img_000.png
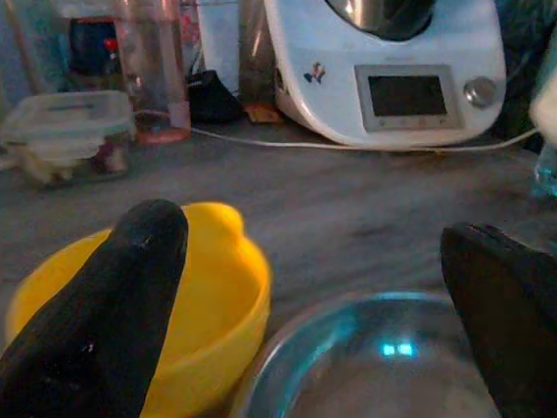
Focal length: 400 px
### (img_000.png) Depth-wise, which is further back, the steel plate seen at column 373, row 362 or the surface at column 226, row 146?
the surface at column 226, row 146

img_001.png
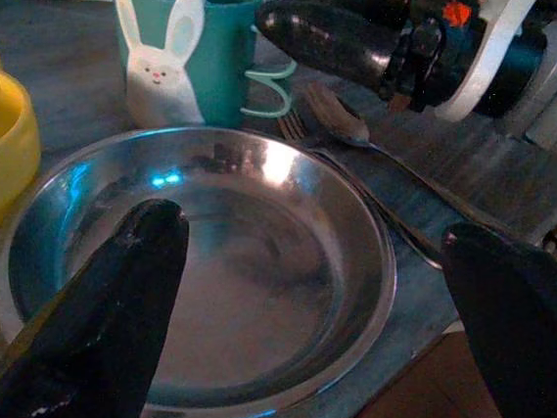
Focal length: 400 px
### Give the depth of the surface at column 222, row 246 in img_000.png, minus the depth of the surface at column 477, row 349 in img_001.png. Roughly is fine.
129 millimetres

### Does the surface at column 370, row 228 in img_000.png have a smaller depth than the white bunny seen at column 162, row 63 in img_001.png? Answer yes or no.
no

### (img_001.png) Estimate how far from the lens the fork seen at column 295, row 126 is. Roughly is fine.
~294 millimetres

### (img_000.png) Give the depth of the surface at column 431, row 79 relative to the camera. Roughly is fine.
~450 millimetres

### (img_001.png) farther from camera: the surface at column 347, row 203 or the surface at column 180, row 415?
the surface at column 347, row 203

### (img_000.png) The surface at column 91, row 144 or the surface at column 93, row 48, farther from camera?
the surface at column 93, row 48

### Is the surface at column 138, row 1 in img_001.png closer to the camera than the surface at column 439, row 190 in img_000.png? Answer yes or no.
yes

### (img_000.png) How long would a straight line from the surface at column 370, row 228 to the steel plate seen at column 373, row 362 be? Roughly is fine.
~136 millimetres

